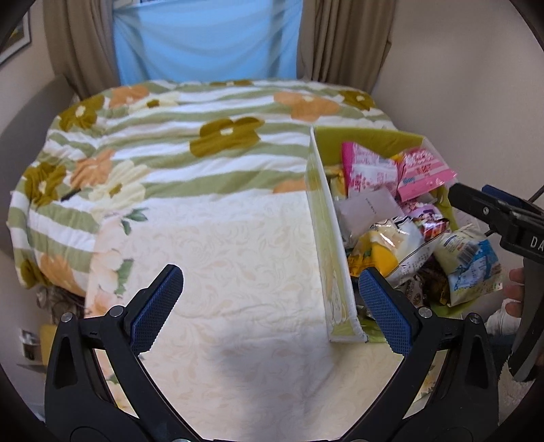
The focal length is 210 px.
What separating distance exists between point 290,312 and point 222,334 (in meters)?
0.102

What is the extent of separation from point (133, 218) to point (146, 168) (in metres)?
0.388

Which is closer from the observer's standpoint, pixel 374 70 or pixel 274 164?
pixel 274 164

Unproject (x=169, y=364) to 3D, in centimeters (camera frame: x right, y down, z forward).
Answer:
(-14.6, 22.4, 21.0)

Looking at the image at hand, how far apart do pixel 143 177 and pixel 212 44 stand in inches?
40.59

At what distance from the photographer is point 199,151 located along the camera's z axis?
0.690 metres

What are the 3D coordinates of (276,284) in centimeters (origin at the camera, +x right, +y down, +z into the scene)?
(0.7, 11.2, 29.5)

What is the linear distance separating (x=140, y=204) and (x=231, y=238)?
427 millimetres

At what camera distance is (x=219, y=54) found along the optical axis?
1079 millimetres

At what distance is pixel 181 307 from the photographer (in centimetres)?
26.3

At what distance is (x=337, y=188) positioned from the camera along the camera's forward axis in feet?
1.083

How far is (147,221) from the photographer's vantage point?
1.113 ft

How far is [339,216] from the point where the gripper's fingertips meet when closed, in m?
0.170

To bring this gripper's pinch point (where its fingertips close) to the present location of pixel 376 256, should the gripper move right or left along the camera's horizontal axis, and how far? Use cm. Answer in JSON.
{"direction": "right", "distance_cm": 10.0}

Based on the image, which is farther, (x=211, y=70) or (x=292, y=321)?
(x=211, y=70)

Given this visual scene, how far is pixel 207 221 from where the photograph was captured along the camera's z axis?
34.9 centimetres

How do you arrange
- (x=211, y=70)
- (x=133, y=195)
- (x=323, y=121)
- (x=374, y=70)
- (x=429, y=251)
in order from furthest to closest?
(x=211, y=70) → (x=374, y=70) → (x=323, y=121) → (x=133, y=195) → (x=429, y=251)

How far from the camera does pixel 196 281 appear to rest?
288 millimetres

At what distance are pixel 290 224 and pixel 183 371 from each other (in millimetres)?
296

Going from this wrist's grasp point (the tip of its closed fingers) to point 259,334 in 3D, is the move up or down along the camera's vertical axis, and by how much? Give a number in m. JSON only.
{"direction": "down", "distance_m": 0.139}

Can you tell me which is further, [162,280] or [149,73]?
[149,73]

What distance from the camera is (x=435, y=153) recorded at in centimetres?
30.0

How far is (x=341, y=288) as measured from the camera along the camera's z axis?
19.4 centimetres

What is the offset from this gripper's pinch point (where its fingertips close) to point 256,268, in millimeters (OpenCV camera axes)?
(-23, 56, 178)

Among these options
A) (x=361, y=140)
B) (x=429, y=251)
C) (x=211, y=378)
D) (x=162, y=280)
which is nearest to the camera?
(x=162, y=280)

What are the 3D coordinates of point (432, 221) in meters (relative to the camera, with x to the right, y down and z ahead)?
(0.171, 0.014, 0.174)

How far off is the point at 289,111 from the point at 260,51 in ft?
2.282
